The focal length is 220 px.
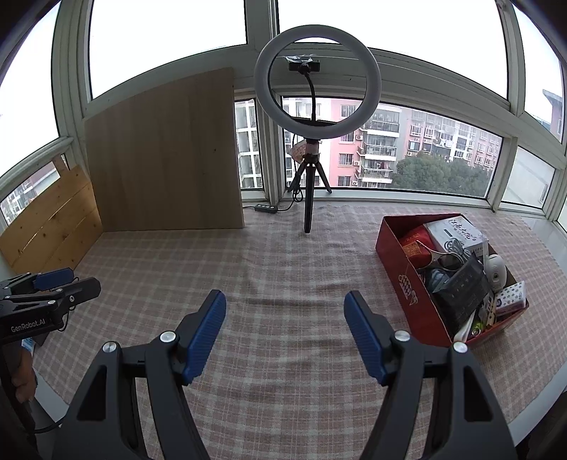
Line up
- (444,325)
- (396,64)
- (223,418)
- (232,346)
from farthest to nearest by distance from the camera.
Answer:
(396,64)
(232,346)
(444,325)
(223,418)

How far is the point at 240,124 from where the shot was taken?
553 mm

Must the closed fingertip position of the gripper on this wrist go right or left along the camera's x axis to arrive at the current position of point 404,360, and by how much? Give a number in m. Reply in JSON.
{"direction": "right", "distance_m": 0.043}

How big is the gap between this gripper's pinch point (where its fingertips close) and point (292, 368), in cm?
22.2

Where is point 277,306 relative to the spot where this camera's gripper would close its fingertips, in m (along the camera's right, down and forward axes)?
(-0.013, 0.089, 0.243)

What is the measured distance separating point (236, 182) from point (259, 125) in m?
0.165

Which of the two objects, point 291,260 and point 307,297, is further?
point 291,260

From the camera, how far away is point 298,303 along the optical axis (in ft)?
1.233

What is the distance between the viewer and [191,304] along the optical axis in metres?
0.377

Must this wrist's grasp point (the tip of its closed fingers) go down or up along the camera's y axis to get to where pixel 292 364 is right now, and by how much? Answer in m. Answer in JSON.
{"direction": "down", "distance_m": 0.156}

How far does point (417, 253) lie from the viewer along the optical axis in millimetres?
353

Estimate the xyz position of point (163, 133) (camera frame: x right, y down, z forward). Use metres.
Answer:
(-0.309, -0.260, 0.450)

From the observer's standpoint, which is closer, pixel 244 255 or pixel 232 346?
pixel 232 346

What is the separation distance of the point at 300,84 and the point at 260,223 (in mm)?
370

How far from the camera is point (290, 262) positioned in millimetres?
456

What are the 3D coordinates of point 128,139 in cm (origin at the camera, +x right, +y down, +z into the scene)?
(-44.0, -27.0, 45.2)

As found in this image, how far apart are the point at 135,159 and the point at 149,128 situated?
101mm

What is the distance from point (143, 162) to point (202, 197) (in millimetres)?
211

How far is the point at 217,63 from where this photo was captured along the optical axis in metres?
0.383

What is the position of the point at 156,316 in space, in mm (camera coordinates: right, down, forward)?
(-250, 159, 352)

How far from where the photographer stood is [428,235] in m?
0.386

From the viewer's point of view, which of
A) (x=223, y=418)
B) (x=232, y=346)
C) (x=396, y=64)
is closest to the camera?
(x=223, y=418)

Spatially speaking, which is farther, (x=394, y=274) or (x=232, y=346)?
(x=394, y=274)

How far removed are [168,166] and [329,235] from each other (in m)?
0.448

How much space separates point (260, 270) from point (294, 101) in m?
0.441

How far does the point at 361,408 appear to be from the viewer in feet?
0.717

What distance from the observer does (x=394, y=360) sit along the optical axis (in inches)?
2.60
